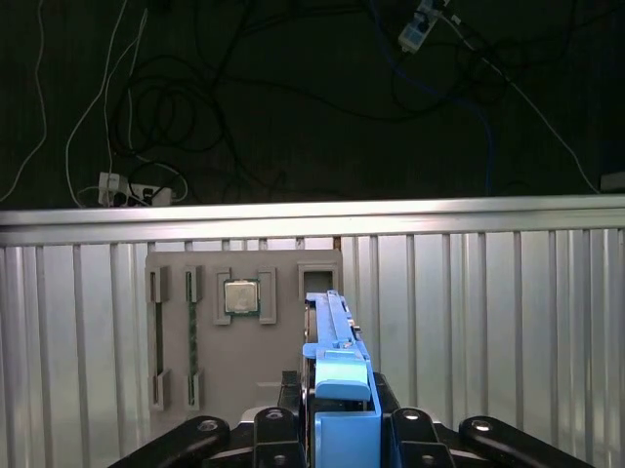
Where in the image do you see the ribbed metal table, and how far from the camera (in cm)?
(507, 322), 42.7 cm

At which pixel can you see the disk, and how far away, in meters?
[333,331], 0.177 meters

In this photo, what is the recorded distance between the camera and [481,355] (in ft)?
1.40

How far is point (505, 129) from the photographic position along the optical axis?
1.27 meters

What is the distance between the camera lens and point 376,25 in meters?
1.24

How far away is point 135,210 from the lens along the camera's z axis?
0.41 m

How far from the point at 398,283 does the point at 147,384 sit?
0.28 meters

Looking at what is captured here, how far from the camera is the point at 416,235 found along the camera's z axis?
421 mm

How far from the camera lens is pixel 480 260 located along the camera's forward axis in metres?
0.43

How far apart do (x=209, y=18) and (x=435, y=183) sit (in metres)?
0.90

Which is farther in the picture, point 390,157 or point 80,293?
point 390,157

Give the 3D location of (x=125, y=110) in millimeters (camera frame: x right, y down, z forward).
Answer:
(-601, -414, 1231)

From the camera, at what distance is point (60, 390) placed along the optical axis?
41.2 centimetres

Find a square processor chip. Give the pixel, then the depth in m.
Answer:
(241, 296), 0.396 m

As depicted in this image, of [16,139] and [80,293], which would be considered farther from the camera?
[16,139]

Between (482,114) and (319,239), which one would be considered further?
(482,114)

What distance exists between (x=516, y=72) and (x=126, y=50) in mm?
1273

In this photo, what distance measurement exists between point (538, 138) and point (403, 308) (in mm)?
1147

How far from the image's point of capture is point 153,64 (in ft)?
4.03

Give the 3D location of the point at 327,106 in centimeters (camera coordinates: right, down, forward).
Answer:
(4.8, -42.7, 124.2)

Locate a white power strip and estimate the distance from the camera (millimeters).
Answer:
(136, 189), 1199 millimeters

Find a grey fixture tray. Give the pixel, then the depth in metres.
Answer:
(243, 375), 0.410 metres
